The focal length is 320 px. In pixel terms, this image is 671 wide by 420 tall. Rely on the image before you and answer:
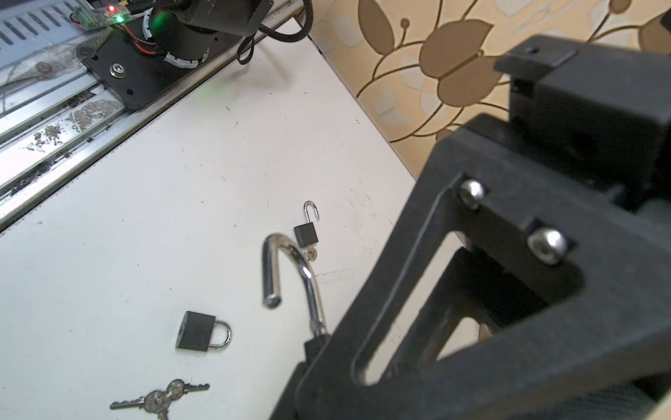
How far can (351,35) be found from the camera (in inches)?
24.25

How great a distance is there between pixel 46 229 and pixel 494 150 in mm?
343

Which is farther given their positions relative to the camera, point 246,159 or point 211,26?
point 246,159

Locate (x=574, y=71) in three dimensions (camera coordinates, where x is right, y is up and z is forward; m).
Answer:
(0.053, 0.029, 0.067)

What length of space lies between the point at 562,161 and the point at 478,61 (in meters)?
0.582

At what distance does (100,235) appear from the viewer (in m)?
0.301

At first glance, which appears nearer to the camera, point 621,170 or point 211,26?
point 621,170

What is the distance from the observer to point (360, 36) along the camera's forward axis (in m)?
0.610

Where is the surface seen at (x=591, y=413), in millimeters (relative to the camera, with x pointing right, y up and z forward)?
(67, -50, 81)

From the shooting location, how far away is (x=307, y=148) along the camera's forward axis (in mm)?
501

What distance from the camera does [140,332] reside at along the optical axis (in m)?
0.304

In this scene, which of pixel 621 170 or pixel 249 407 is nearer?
pixel 621 170

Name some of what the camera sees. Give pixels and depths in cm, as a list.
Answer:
- shackle (269, 276): 39.9 cm

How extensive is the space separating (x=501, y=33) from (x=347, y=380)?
1.998 feet

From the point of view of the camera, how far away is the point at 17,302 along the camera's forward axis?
10.16 inches

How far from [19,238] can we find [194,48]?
23.1cm

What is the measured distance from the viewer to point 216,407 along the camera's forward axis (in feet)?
1.081

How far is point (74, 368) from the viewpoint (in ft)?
0.885
